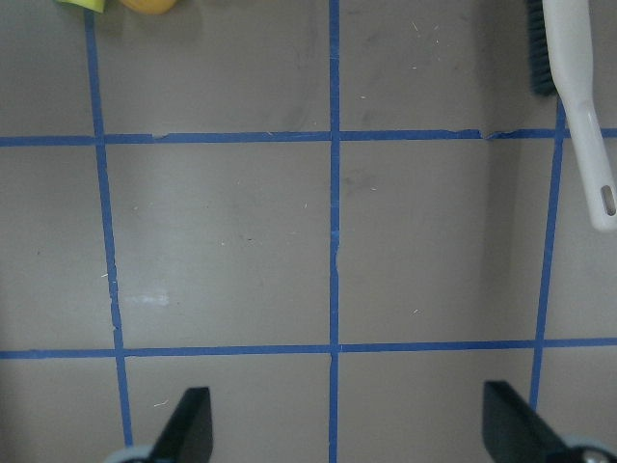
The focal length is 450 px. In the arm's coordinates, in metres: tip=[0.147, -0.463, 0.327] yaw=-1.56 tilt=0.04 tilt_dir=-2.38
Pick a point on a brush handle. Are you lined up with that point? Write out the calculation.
Brush handle: at (583, 115)
Going straight down, the gripper lands at: (316, 246)
Error right in the image ≈ 0.241 m
Error up in the image ≈ 0.125 m
Image right, in the arm's axes = (cos(yaw), sin(yaw)) = (cos(-1.56), sin(-1.56)) = (0.011, -1.000)
Image up, in the arm's axes = (-sin(yaw), cos(yaw)) = (1.000, 0.011)
Move = error right × image right + error up × image up = 0.241 × (0.011, -1.000) + 0.125 × (1.000, 0.011) = (0.128, -0.240) m
New position = tip + move = (0.147, -0.463) + (0.128, -0.240) = (0.275, -0.703) m
Distance to move = √(0.128² + (-0.240)²) = 0.272 m
Lined up (within 0.02 m)? 0.272 ≥ 0.02, so no
